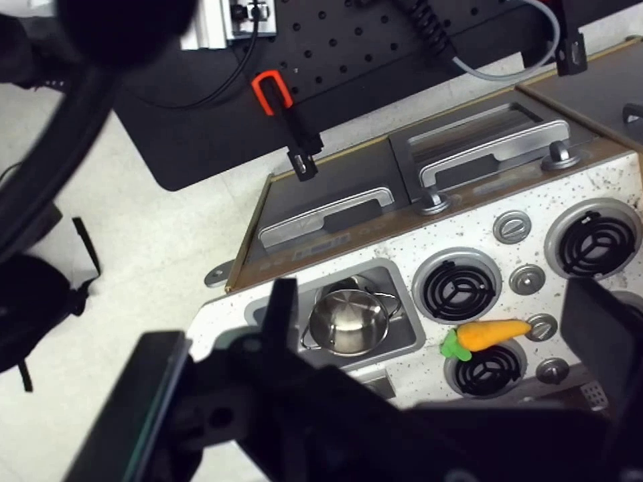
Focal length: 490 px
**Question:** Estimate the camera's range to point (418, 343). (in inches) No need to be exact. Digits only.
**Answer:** 31

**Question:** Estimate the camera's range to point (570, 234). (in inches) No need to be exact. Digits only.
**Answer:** 27

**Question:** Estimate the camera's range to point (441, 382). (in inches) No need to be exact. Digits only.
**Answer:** 33

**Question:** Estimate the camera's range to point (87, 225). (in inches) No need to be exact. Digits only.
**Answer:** 55

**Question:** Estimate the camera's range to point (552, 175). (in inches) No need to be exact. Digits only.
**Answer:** 27

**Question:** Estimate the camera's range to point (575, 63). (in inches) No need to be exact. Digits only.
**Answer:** 17

